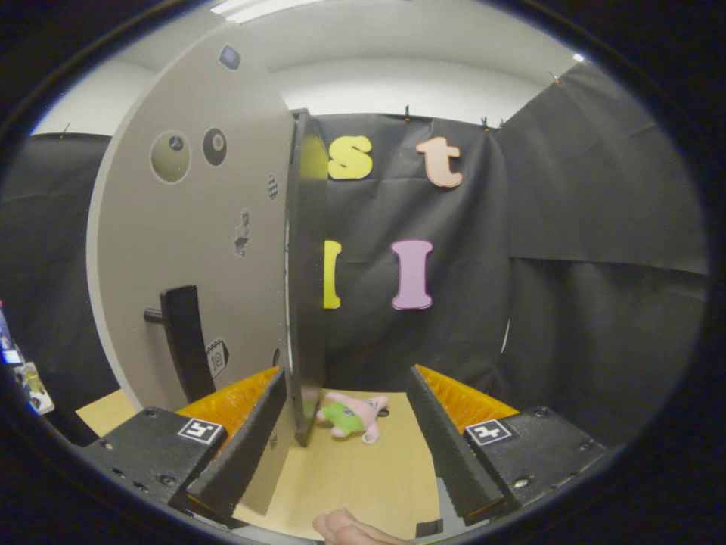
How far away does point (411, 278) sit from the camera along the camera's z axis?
93.1 centimetres

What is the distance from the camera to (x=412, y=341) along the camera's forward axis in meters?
0.957

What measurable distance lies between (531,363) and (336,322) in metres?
0.797

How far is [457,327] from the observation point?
934 millimetres

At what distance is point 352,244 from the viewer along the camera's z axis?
0.935 metres

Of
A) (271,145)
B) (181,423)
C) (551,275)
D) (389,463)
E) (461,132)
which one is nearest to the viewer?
(181,423)

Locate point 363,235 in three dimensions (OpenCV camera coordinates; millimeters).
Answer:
(3, -163, 932)

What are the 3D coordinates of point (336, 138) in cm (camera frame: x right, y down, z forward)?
(-9.9, -65.3, 90.8)

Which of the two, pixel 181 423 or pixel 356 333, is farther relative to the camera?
pixel 356 333

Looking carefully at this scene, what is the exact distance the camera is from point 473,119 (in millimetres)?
872

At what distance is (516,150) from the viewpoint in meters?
0.742

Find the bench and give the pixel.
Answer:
(352, 477)

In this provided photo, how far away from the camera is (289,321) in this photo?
457 millimetres

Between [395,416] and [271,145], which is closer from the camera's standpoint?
[271,145]

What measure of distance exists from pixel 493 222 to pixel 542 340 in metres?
0.548

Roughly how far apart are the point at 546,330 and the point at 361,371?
76.2 cm

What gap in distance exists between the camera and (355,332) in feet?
3.152

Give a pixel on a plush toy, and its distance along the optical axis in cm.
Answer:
[352,415], 59.2 cm

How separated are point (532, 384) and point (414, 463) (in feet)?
1.802

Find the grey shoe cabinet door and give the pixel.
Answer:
(193, 250)
